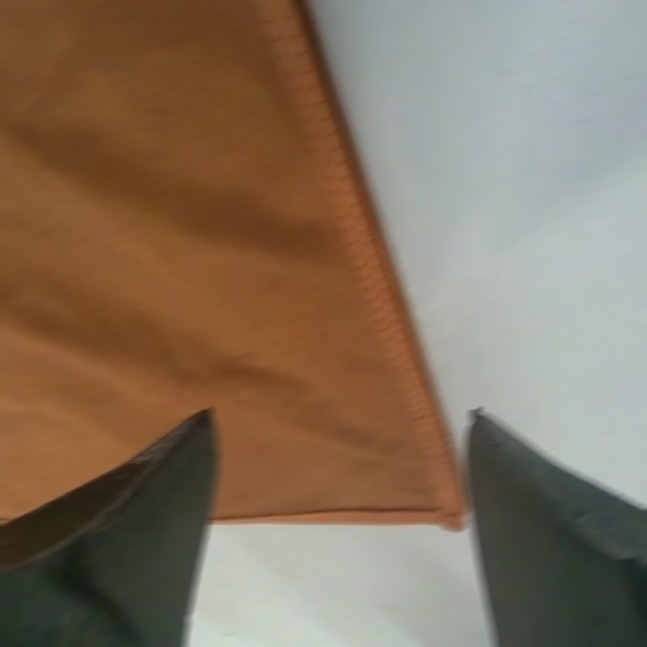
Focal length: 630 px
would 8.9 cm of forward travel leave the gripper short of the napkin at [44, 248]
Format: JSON {"value": false}
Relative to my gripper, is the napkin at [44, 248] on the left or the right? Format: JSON {"value": "left"}
